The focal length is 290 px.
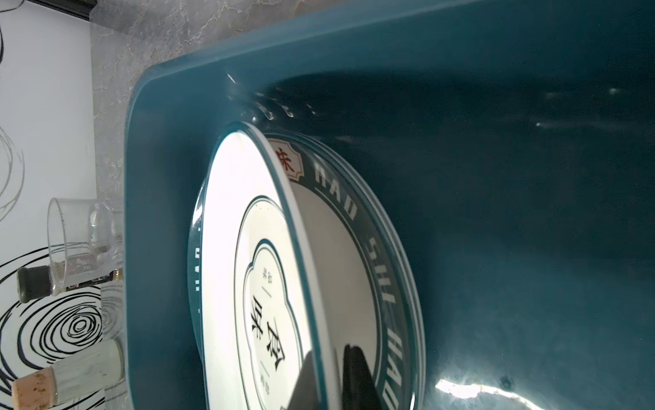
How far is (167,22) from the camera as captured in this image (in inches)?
12.26

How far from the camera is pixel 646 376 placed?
9.8 centimetres

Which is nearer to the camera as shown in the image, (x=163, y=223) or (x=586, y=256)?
(x=586, y=256)

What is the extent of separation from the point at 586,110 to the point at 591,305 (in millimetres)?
67

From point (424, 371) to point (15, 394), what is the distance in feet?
1.775

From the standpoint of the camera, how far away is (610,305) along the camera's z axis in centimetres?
10.2

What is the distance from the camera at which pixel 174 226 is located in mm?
235

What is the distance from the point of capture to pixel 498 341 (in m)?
0.127

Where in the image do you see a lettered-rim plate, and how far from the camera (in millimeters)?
(379,255), 123 millimeters

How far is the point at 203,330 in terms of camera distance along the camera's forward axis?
0.227 m

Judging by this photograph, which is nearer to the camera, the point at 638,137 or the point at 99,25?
the point at 638,137

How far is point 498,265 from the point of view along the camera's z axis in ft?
0.408

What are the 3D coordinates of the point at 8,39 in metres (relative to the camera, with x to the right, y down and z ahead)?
(-0.509, -0.248, 0.459)

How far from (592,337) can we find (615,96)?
3.20 inches

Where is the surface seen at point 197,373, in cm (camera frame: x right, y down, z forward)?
(-11.1, 13.4, 25.0)

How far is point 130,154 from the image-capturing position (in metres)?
0.204

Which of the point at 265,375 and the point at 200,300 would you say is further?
the point at 200,300

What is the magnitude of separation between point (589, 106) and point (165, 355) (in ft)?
1.002
